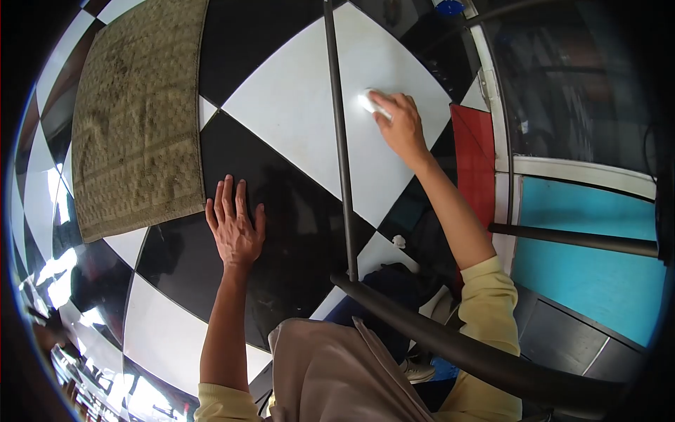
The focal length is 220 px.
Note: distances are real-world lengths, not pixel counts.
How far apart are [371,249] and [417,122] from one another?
27.5cm

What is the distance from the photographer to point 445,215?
32.0 centimetres

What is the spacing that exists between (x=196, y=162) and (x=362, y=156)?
1.058 ft

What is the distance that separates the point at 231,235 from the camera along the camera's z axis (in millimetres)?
337

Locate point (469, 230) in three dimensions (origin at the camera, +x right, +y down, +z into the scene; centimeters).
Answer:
(20.1, 3.1, 29.6)

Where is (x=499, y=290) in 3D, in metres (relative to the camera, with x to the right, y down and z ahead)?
(0.220, 0.112, 0.226)

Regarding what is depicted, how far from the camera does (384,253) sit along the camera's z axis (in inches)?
18.41

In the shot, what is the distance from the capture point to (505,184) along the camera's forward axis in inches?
20.49

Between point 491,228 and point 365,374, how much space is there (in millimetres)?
624

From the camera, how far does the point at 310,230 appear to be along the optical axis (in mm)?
833

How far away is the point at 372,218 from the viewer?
1.492 ft

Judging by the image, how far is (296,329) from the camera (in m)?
0.33

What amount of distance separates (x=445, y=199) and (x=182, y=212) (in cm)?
46.4

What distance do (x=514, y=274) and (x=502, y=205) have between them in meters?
0.24

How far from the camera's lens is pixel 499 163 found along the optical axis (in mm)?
545

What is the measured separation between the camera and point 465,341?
155mm

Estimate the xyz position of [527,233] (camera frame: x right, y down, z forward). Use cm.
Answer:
(60.7, 7.5, 50.7)
